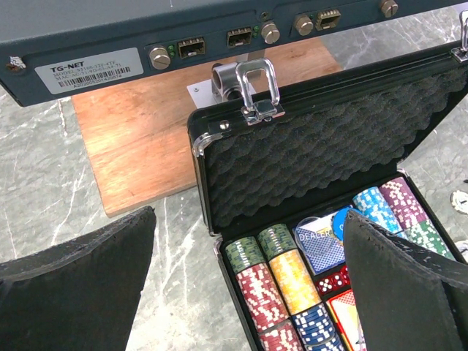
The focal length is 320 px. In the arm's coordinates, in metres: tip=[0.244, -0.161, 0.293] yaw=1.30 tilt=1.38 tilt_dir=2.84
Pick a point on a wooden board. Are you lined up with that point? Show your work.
Wooden board: at (134, 112)
Where the gripper would land if lowered vertically: (227, 296)
Error right in the image ≈ -0.159 m
Error up in the image ≈ 0.260 m
Image right, in the arm's axes = (cos(yaw), sin(yaw)) = (cos(1.30), sin(1.30)) = (0.267, 0.964)
Image up, in the arm's axes = (-sin(yaw), cos(yaw)) = (-0.964, 0.267)
Move = error right * image right + error up * image up = -0.159 * (0.267, 0.964) + 0.260 * (-0.964, 0.267) = (-0.293, -0.084) m
New position = tip + move = (0.244, -0.161) + (-0.293, -0.084) = (-0.049, -0.245) m
Distance to move = sqrt((-0.293)^2 + (-0.084)^2) = 0.305 m
Lined up (within 0.02 m)? 0.305 >= 0.02, so no
